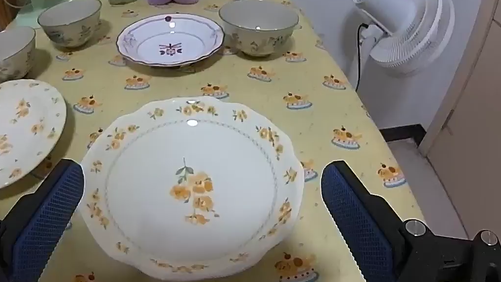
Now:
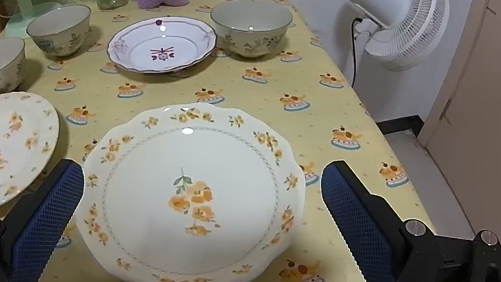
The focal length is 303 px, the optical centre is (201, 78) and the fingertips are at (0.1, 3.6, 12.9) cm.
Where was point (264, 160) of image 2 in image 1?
[265, 154]
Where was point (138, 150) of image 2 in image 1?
[143, 139]
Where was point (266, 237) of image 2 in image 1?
[263, 228]
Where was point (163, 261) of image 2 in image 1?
[162, 246]
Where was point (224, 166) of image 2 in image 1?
[226, 158]
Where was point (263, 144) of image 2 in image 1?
[265, 138]
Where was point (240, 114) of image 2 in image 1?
[244, 109]
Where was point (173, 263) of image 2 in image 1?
[172, 249]
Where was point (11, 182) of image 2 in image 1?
[16, 166]
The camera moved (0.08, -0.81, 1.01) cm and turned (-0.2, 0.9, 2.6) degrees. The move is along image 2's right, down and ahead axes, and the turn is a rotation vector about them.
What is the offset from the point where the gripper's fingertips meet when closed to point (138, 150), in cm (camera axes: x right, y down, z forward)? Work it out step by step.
Match in image 1: (143, 139)
Lens distortion: small
With the camera's turn undone = (143, 139) rotated by (0.2, -0.9, -2.6) degrees = (141, 141)
Shift in y = 141 - 150 = -9 px, too small to triangulate
Depth ~ 32.0 cm
Right of the camera ~ -6.9 cm
Down from the camera ~ 7.9 cm
Offset = (right, down, depth) - fingertips = (-6.9, 7.9, 32.0) - (0.1, 3.6, 12.9) = (-7.0, 4.3, 19.1) cm
Would closing now pinch that exact spot? no
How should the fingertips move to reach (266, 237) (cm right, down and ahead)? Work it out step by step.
Match in image 1: (263, 228)
Lens distortion: too large to triangulate
Depth ~ 22.8 cm
Right of the camera ~ 5.5 cm
Down from the camera ~ 13.5 cm
Offset = (right, down, depth) - fingertips = (5.5, 13.5, 22.8) - (0.1, 3.6, 12.9) = (5.4, 9.9, 9.9) cm
Would closing now pinch that exact spot? no
